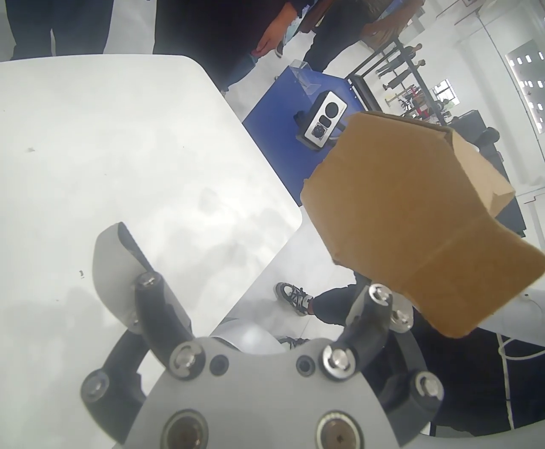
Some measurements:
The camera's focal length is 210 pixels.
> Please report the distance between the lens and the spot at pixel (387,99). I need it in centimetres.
About 422.7 centimetres.
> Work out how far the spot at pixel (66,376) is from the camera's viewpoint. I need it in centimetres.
About 23.3 centimetres.
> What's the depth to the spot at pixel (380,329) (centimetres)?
About 6.7 centimetres.
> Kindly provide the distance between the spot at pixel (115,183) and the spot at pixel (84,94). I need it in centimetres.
About 19.2 centimetres.
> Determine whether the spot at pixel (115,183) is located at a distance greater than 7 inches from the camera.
Yes.
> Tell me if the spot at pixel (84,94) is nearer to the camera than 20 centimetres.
No.
